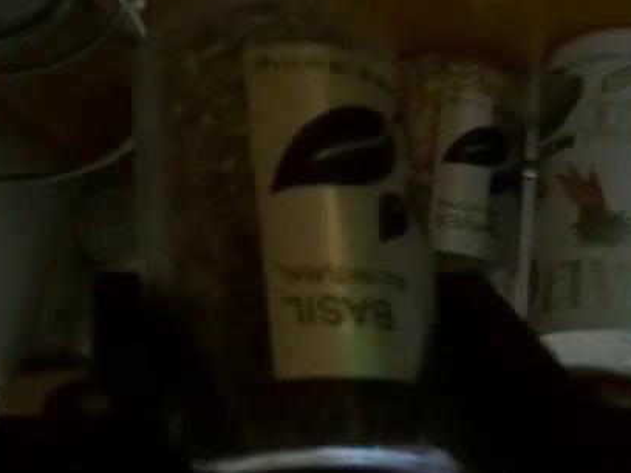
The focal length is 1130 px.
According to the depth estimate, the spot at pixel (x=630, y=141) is 31.5 centimeters from the camera.
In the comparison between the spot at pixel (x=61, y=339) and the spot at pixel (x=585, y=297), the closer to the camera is the spot at pixel (x=585, y=297).
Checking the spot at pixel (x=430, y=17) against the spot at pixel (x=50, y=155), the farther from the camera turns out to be the spot at pixel (x=50, y=155).
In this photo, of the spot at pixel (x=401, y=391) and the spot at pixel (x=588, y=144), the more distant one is the spot at pixel (x=588, y=144).
